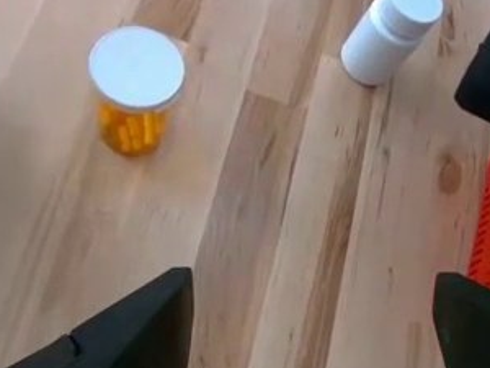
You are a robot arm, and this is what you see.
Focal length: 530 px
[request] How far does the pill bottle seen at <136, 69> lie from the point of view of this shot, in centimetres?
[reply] The camera is 25.3 cm from the pill bottle seen at <136, 69>.
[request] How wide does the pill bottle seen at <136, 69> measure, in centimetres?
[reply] I'd put it at 3.8 cm.
